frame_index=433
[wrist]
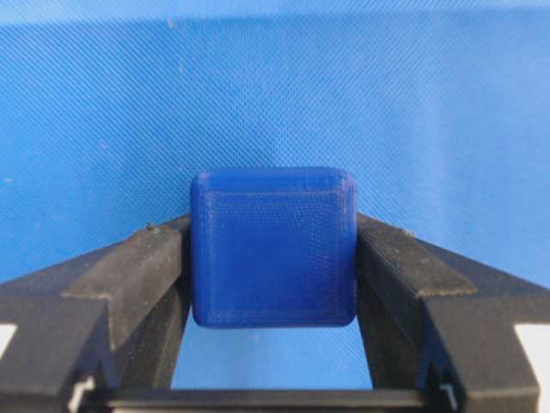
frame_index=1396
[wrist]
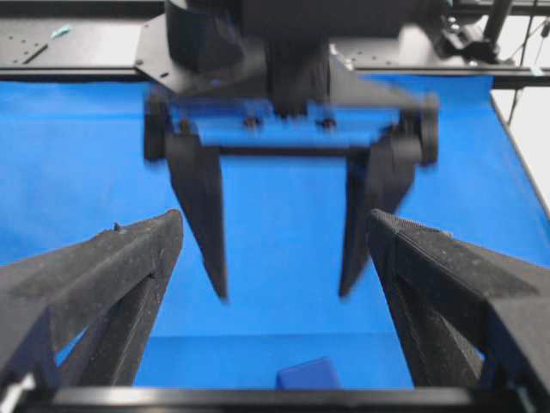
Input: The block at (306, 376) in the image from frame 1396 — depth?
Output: 14.1 inches, roughly.
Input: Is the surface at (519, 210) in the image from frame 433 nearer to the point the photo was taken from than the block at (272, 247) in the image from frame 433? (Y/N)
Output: N.
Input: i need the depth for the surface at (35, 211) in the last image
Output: That's 19.5 inches.
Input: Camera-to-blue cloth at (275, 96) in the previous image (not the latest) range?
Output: The blue cloth at (275, 96) in the previous image (not the latest) sits about 7.1 inches away.
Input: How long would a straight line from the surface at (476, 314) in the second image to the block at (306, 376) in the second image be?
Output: ~11.1 inches
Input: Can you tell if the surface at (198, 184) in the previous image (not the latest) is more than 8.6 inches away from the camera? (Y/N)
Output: N.
